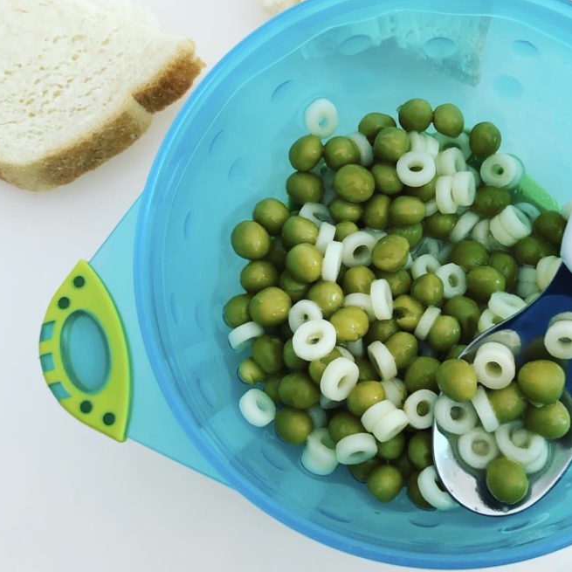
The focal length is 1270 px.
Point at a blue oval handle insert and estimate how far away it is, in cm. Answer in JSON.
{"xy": [86, 353], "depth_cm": 27.8}
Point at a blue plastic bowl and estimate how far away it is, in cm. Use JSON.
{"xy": [554, 142], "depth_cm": 31.6}
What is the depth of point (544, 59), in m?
0.31
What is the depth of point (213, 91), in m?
0.29
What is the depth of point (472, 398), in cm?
27.5
